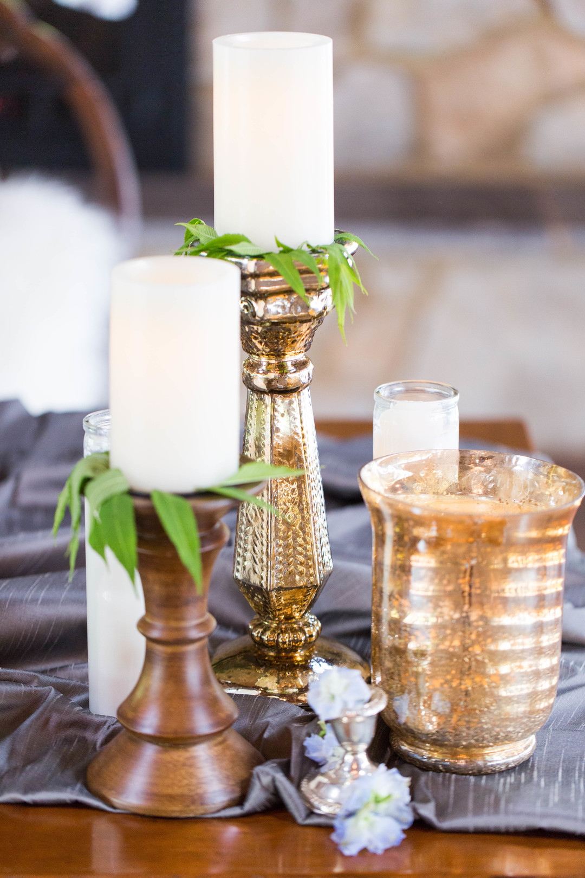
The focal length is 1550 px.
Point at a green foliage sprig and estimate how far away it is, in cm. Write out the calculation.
Location: (167, 508)
Edge pixels: (54, 520), (301, 474)
Size in the image = √((301 − 54)² + (520 − 474)²) = 251 px
True size ≈ 14.1 cm
Depth = focal length × true size / size in the image = 1550 × 14.1 / 251 = 87.1 cm
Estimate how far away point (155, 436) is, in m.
0.876
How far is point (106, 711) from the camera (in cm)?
102.5
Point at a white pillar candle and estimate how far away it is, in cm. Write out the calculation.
Location: (110, 606)
Edge pixels: (96, 413), (115, 714)
Size in the image = √((115 − 96)² + (714 − 413)²) = 302 px
True size ≈ 19.6 cm
Depth = focal length × true size / size in the image = 1550 × 19.6 / 302 = 100.6 cm
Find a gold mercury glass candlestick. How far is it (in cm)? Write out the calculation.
Location: (301, 525)
Edge pixels: (280, 276), (283, 697)
Size in the image = √((283 − 280)² + (697 − 276)²) = 421 px
True size ≈ 29.1 cm
Depth = focal length × true size / size in the image = 1550 × 29.1 / 421 = 107.1 cm
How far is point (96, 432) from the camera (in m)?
1.002
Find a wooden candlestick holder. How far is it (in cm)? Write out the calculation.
Location: (176, 688)
Edge pixels: (171, 814), (187, 498)
Size in the image = √((187 − 171)² + (814 − 498)²) = 316 px
True size ≈ 18.6 cm
Depth = focal length × true size / size in the image = 1550 × 18.6 / 316 = 91.2 cm
